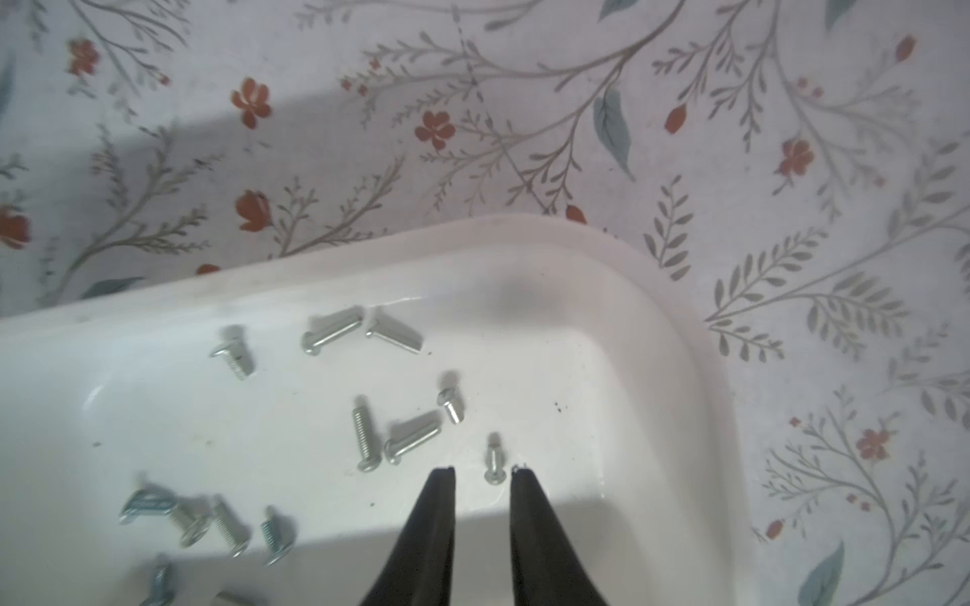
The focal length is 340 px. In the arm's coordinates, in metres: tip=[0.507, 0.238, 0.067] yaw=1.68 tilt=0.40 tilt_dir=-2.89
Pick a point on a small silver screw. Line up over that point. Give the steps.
Small silver screw: at (234, 531)
Going straight down, the gripper lands at: (488, 419)
Offset right in the picture ≈ -0.111 m
Offset up in the picture ≈ -0.051 m
Picture right, in the arm's axes = (cos(yaw), sin(yaw)) = (cos(1.68), sin(1.68)) = (-0.109, 0.994)
Picture up, in the arm's axes = (-sin(yaw), cos(yaw)) = (-0.994, -0.109)
Move = offset right × picture right + offset up × picture up = -0.111 × (-0.109, 0.994) + (-0.051) × (-0.994, -0.109) = (0.063, -0.105) m
Target = tip + move = (0.507, 0.238) + (0.063, -0.105) = (0.570, 0.133) m
Distance to move = √(0.063² + (-0.105)²) = 0.122 m
Lined up to begin with (within 0.02 m)? 0.122 ≥ 0.02, so no
